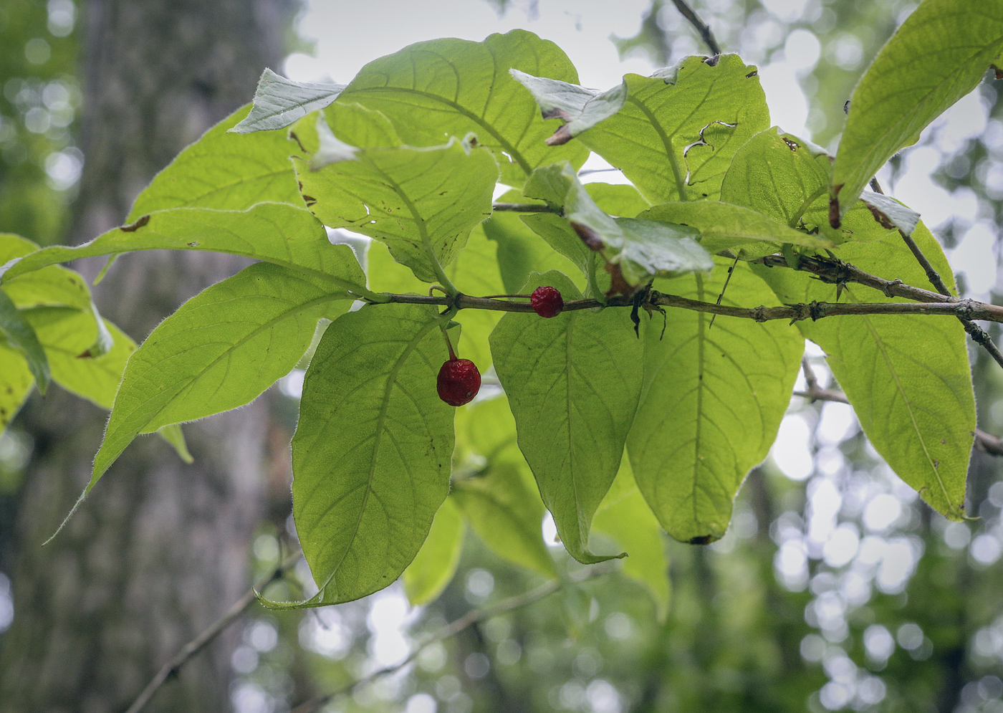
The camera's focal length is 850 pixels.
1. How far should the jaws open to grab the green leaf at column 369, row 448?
3 cm
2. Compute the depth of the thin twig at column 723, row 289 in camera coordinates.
18 cm
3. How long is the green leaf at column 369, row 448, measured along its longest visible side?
6 cm
